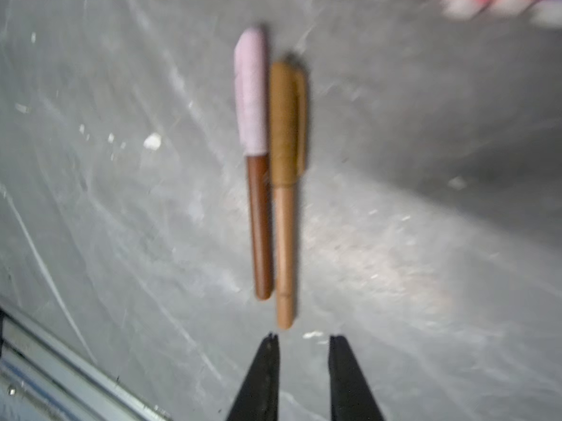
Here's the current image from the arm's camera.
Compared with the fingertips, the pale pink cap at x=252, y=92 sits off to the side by 0.9 in left.
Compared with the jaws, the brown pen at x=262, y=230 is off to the left.
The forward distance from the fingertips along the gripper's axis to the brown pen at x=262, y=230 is 3.3 in.
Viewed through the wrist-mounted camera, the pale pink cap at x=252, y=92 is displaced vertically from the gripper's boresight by 1.9 in up.
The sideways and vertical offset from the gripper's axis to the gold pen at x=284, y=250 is 0.3 in left and 1.1 in down.
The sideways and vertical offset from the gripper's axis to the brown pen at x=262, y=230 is 0.8 in left and 0.8 in down.
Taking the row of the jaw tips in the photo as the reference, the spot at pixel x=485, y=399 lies below it.
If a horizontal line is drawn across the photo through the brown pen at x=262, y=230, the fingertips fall below it.
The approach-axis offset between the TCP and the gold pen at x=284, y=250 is 3.0 in.
